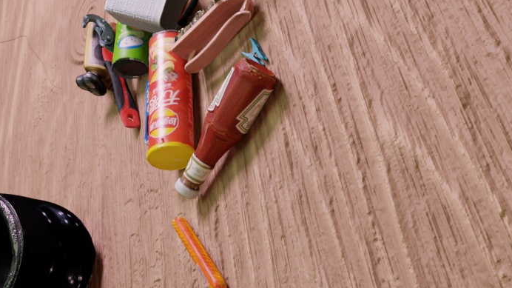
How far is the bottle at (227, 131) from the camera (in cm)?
90.9
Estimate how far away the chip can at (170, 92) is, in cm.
103.5
